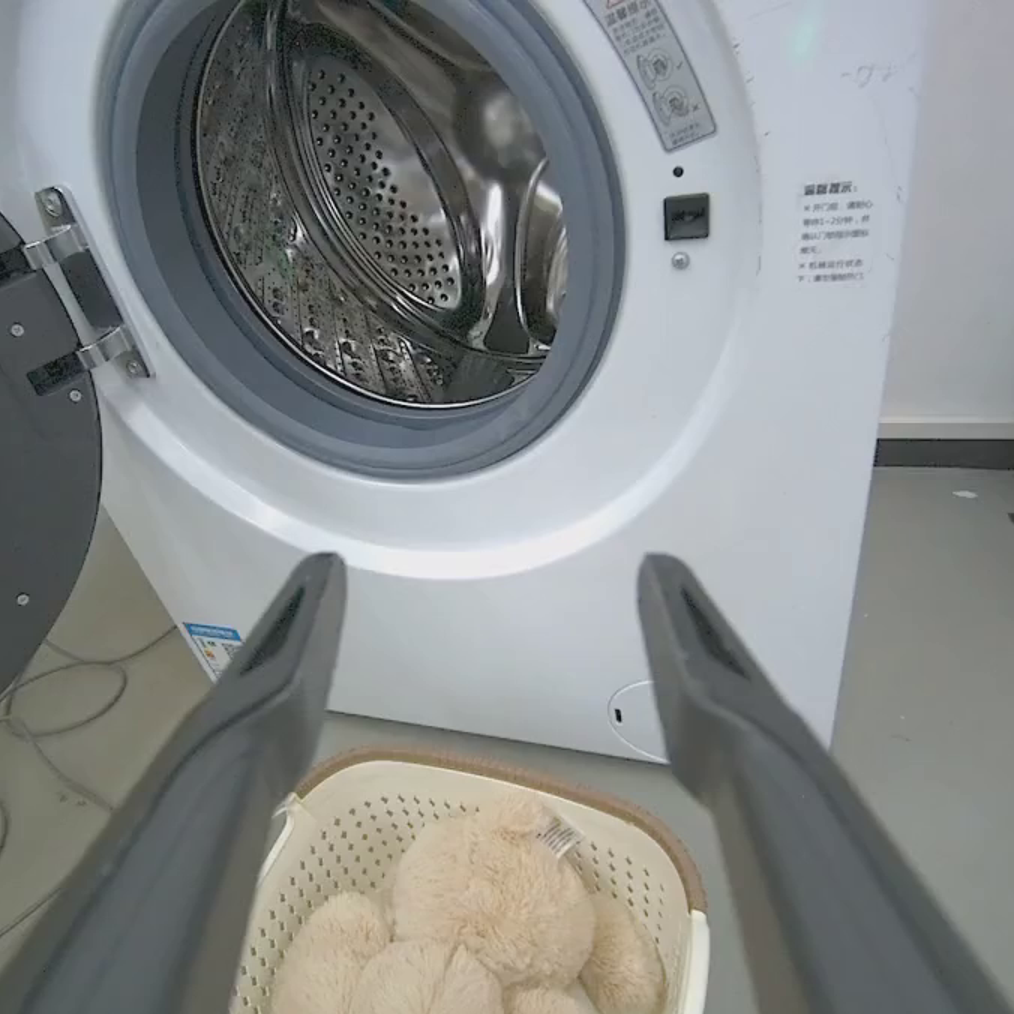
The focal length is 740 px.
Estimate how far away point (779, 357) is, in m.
0.383
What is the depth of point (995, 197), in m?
0.717
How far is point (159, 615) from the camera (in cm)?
101.4
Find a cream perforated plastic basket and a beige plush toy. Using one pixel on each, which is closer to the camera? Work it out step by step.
Cream perforated plastic basket: pixel (377, 792), depth ≈ 56.9 cm
Beige plush toy: pixel (423, 995), depth ≈ 43.7 cm
Comparison: 43.7 < 56.9
Closer to the camera: beige plush toy
